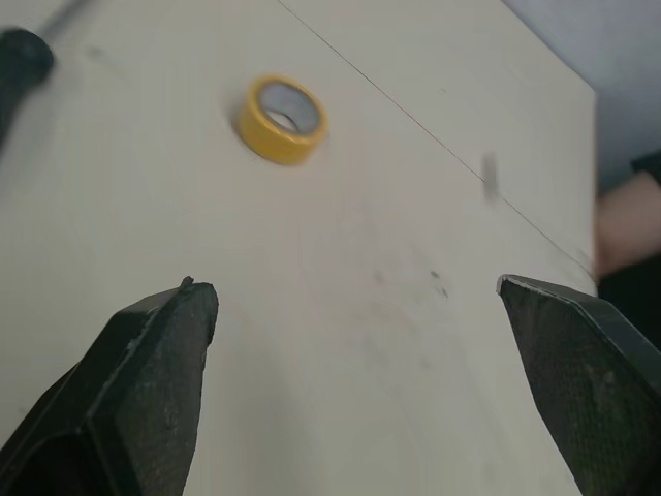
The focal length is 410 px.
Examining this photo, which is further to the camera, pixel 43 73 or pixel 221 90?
pixel 221 90

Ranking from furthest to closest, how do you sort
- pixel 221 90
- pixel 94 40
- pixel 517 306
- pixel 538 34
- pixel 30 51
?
1. pixel 538 34
2. pixel 221 90
3. pixel 94 40
4. pixel 30 51
5. pixel 517 306

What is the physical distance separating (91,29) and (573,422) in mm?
246

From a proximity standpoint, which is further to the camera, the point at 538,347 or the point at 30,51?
the point at 30,51

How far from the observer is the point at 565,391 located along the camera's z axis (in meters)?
0.073

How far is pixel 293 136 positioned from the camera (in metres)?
0.207

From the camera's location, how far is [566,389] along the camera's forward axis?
0.238 feet

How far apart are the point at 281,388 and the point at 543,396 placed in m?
0.098

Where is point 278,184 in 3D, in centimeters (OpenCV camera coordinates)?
(-2.7, -3.3, 21.3)

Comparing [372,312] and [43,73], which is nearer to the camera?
[43,73]

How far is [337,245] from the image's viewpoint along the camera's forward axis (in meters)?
0.215

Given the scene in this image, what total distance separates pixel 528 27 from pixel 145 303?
2.205 feet

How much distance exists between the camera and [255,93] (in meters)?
0.204

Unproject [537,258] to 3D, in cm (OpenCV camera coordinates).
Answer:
(15.8, 0.8, 30.8)

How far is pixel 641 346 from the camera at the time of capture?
0.061m

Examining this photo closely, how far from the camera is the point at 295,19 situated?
297mm

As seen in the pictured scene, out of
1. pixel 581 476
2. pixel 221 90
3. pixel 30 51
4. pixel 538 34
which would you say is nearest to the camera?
pixel 581 476

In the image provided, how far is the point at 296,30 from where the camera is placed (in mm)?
290

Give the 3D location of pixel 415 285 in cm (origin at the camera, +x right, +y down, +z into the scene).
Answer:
(4.8, 2.1, 22.8)

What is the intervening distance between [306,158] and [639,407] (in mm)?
191

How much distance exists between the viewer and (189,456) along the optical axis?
0.252ft

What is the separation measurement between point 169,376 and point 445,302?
0.615ft

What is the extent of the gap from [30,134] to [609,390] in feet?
0.661
